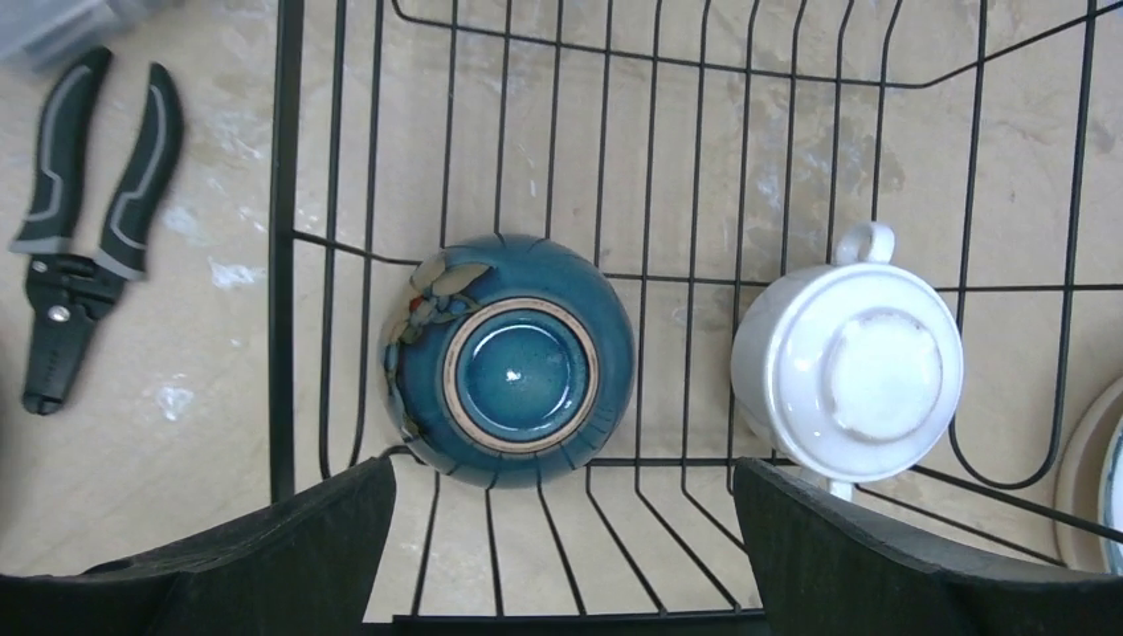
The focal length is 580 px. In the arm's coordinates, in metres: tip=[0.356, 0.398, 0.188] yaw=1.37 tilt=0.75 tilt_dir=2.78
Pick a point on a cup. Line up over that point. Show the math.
Cup: pixel (848, 347)
Where the gripper would land: (532, 418)
Gap right in the image ≈ 0.148 m
Gap up in the image ≈ 0.025 m
Image right, in the arm's axes = (cos(yaw), sin(yaw)) = (cos(1.37), sin(1.37)) = (0.199, 0.980)
Image up, in the arm's axes = (-sin(yaw), cos(yaw)) = (-0.980, 0.199)
Move = gap right * image right + gap up * image up = 0.148 * (0.199, 0.980) + 0.025 * (-0.980, 0.199) = (0.005, 0.150) m
Target = tip + move = (0.356, 0.398) + (0.005, 0.150) = (0.361, 0.548) m
Length of the move = sqrt(0.005^2 + 0.150^2) = 0.150 m
Lined up before the move (within 0.02 m)? 0.150 >= 0.02, so no
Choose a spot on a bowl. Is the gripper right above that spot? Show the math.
Bowl: pixel (509, 345)
Where the gripper would land: (532, 418)
Gap right in the image ≈ -0.009 m
Gap up in the image ≈ 0.029 m
Image right, in the arm's axes = (cos(yaw), sin(yaw)) = (cos(1.37), sin(1.37)) = (0.199, 0.980)
Image up, in the arm's axes = (-sin(yaw), cos(yaw)) = (-0.980, 0.199)
Move = gap right * image right + gap up * image up = -0.009 * (0.199, 0.980) + 0.029 * (-0.980, 0.199) = (-0.030, -0.003) m
Target = tip + move = (0.356, 0.398) + (-0.030, -0.003) = (0.326, 0.395) m
Length of the move = sqrt((-0.030)^2 + (-0.003)^2) = 0.030 m
Lined up (within 0.02 m)? 0.030 >= 0.02, so no
